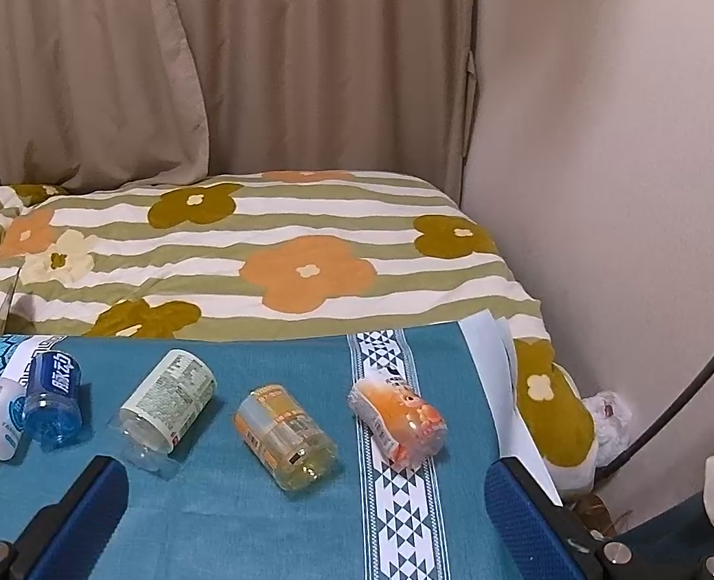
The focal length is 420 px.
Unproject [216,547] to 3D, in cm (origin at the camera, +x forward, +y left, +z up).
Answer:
(28.5, 11.1, -21.0)

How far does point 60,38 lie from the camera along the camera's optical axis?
977mm

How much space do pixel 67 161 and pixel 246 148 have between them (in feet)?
2.383

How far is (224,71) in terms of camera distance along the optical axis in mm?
1257

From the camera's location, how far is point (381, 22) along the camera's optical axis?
1.227 m

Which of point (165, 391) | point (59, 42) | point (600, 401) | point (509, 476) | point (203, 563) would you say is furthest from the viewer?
point (59, 42)

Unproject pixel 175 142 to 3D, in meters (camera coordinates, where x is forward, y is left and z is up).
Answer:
(1.280, 0.596, 0.519)

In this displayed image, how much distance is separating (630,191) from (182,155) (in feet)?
4.323

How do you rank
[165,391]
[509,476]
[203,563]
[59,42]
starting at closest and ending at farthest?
[509,476] < [203,563] < [165,391] < [59,42]

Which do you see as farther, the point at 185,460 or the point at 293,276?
the point at 293,276

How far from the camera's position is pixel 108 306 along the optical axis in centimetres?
80.9

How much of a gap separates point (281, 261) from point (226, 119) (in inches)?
28.94

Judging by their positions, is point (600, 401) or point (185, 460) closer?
point (185, 460)

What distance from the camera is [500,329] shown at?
1.592 feet

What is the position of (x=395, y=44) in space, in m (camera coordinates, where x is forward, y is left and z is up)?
(1.297, -0.159, 0.860)

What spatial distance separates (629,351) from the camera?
747mm

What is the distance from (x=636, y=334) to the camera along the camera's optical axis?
2.401ft

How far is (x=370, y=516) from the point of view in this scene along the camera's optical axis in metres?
0.324

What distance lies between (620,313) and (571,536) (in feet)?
2.883

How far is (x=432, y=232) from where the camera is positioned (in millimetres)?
1091

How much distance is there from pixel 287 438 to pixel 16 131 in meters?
1.608

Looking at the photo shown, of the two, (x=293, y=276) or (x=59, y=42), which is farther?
(x=59, y=42)

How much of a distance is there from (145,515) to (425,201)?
1148mm
